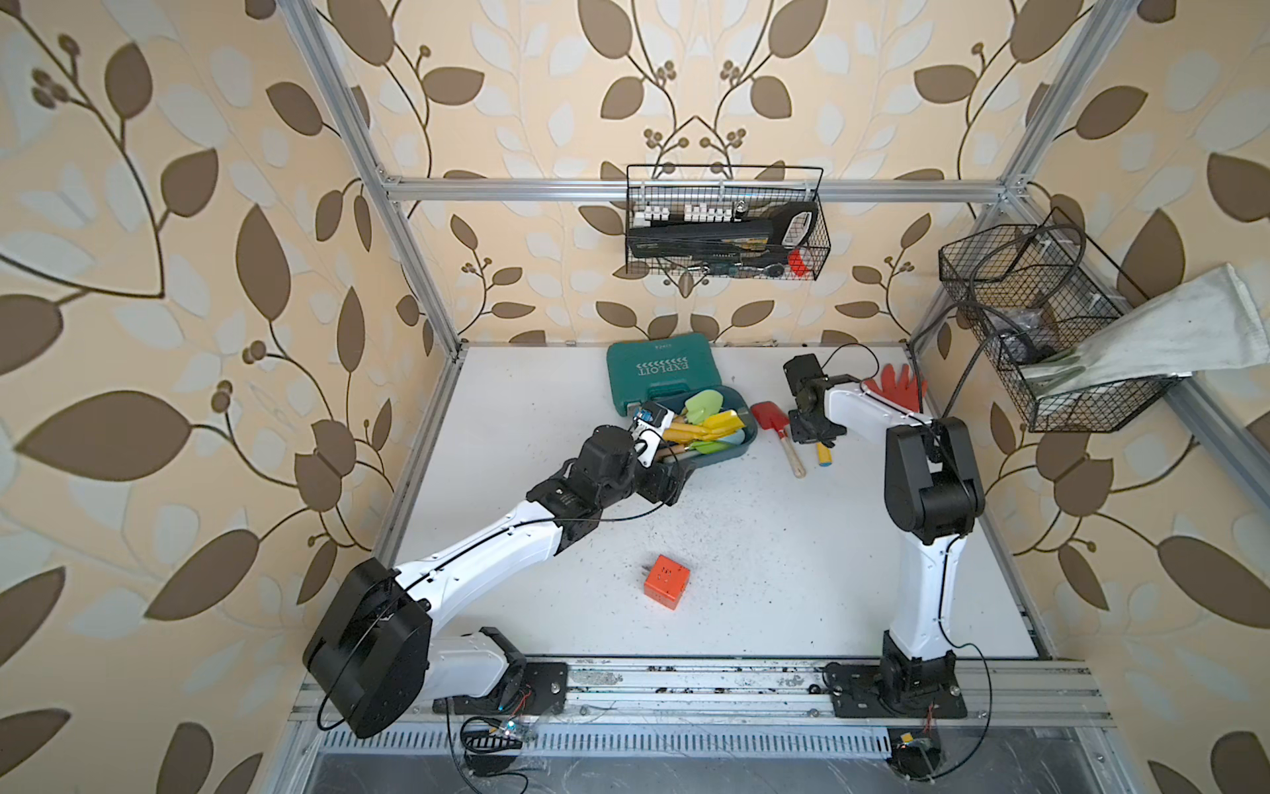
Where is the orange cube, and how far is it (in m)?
(667, 581), 0.808 m
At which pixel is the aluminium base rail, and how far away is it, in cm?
(708, 690), 76.5 cm
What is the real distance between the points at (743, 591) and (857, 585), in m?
0.20
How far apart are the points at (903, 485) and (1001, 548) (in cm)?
56.9
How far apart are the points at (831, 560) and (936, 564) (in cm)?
31.7
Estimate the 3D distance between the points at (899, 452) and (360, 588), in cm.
57.7
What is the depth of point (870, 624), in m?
0.82
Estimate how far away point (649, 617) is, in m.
0.83
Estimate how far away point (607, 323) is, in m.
1.22
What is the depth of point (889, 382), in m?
1.15
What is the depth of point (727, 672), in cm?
78.1
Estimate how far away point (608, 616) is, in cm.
83.5
